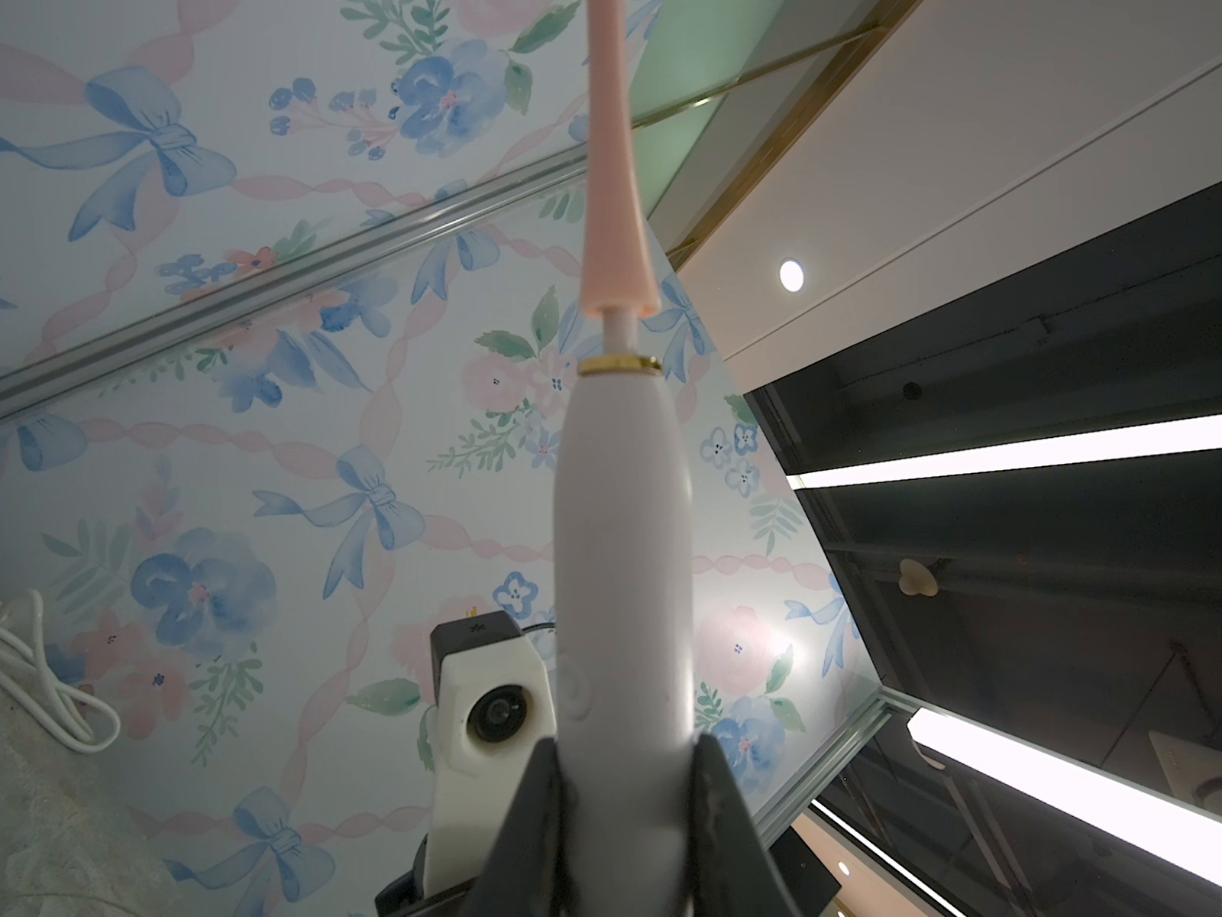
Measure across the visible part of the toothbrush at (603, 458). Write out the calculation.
Physical span ~ 1.9 cm
Opposite edges: (558, 459), (684, 457)
Span in pixels = sqrt((684 - 558)**2 + (459 - 457)**2) = 126 px
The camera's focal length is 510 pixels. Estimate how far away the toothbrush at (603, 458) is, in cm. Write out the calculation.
Distance = focal length * physical span / span in pixels = 510 * 1.9 / 126 = 7.7 cm
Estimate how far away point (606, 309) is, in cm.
8.0
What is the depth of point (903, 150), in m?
1.454
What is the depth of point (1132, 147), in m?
1.114
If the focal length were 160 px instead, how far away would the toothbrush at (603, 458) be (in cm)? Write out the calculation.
Distance = focal length * physical span / span in pixels = 160 * 1.9 / 126 = 2.4 cm
